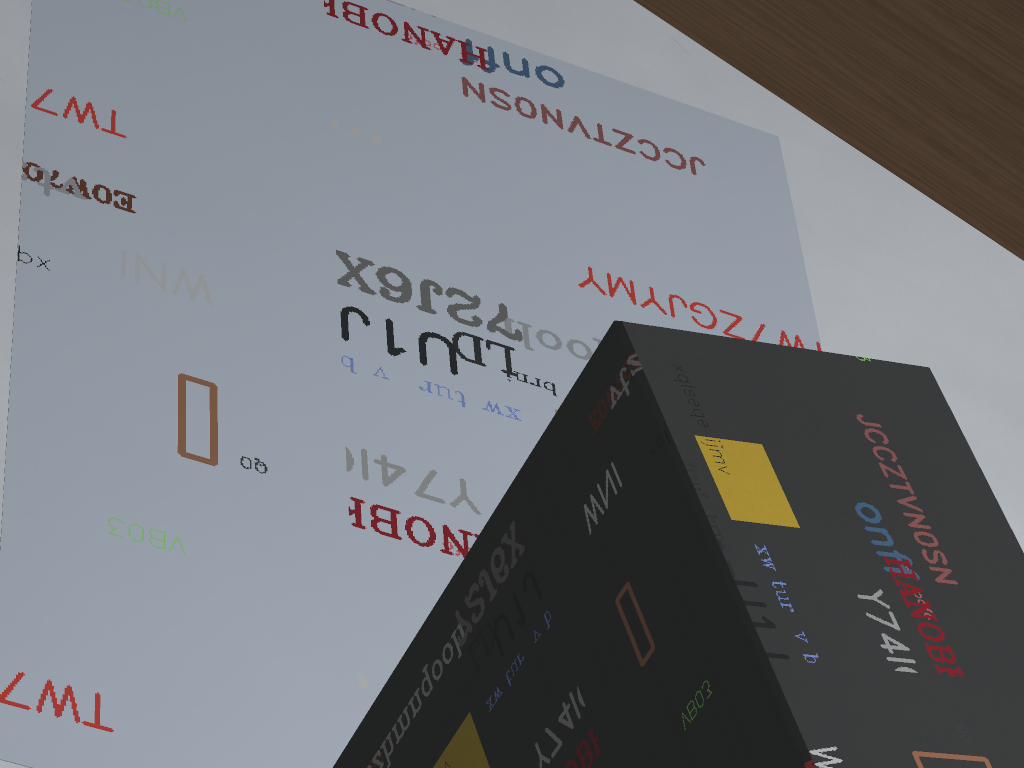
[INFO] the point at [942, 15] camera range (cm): 275.3
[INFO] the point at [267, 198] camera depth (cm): 83.1
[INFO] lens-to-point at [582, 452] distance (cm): 56.8
